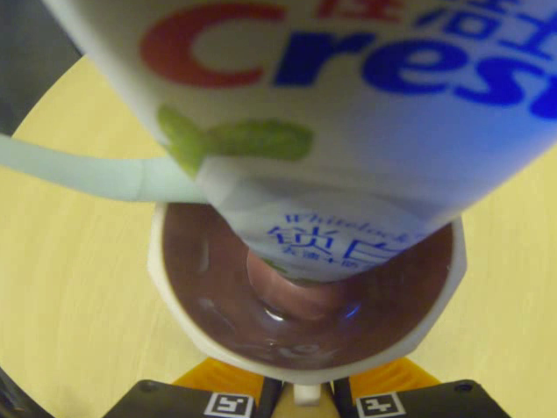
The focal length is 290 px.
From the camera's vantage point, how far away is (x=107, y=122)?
0.29 meters

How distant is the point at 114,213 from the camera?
25.1cm

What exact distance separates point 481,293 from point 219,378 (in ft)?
0.67

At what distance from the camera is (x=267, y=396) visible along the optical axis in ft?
0.21

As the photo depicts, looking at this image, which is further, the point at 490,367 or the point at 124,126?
the point at 124,126

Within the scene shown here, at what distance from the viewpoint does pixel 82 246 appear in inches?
9.96

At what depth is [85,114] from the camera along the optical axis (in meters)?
0.32

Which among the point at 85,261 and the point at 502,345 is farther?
the point at 85,261

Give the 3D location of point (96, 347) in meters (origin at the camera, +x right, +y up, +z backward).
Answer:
(-0.198, -0.165, -0.216)

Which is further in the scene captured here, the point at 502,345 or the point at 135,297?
the point at 135,297

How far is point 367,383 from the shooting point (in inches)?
2.67

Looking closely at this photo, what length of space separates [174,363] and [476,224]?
0.29 m

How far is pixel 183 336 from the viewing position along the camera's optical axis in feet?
0.66

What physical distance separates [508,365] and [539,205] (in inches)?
6.90

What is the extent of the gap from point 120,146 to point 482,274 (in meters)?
0.38

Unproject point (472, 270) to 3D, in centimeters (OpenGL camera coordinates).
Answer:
(15.2, -5.7, -18.0)

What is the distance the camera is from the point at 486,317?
164 millimetres
